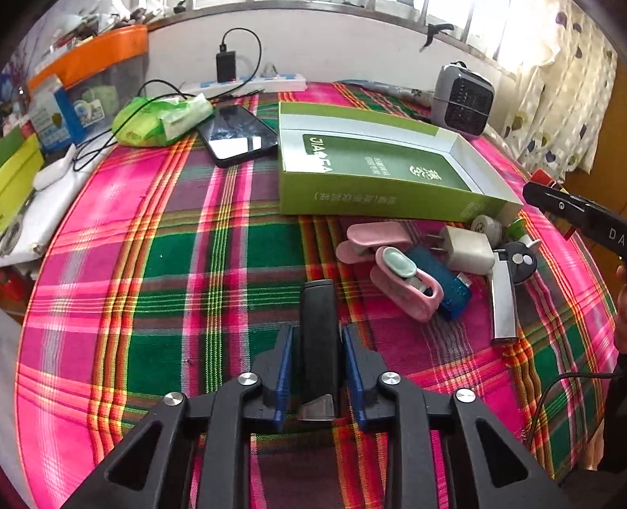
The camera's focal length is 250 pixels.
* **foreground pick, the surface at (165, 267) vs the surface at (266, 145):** the surface at (165, 267)
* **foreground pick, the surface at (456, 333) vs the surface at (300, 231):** the surface at (456, 333)
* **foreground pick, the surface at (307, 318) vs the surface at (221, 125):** the surface at (307, 318)
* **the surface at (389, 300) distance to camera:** 14.2 cm
